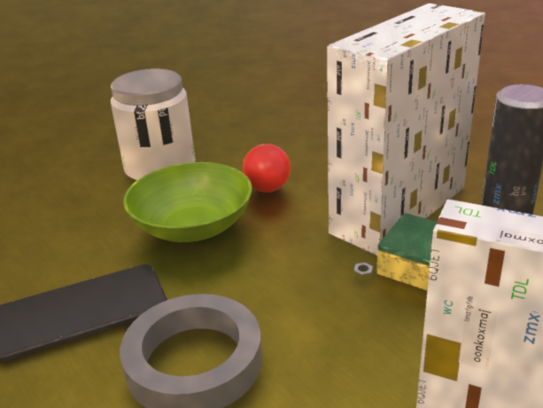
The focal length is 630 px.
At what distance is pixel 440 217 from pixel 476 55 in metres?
0.32

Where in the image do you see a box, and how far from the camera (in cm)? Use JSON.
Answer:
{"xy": [399, 119], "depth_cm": 55.5}

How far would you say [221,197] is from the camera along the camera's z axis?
70.1 centimetres

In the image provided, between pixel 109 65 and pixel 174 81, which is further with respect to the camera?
pixel 109 65

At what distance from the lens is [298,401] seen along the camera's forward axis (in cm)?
46.9

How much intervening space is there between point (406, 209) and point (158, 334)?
26.7 cm

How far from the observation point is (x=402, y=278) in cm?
57.3

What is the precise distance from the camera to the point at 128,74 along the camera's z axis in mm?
750

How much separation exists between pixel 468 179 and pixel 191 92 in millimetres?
472

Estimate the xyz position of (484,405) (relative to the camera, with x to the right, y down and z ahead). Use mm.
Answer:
(139, 131, 408)

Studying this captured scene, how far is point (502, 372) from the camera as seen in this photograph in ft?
1.27

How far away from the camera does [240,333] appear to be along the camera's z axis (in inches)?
19.61

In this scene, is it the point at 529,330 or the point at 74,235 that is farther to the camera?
the point at 74,235

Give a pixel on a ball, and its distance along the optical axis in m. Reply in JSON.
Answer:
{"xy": [267, 168], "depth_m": 0.692}

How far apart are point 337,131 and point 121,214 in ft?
0.88

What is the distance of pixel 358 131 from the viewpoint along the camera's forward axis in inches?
22.16

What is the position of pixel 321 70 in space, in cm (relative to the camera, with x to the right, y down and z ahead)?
(8.5, -22.4, 105.7)

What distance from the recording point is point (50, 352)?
20.76 inches
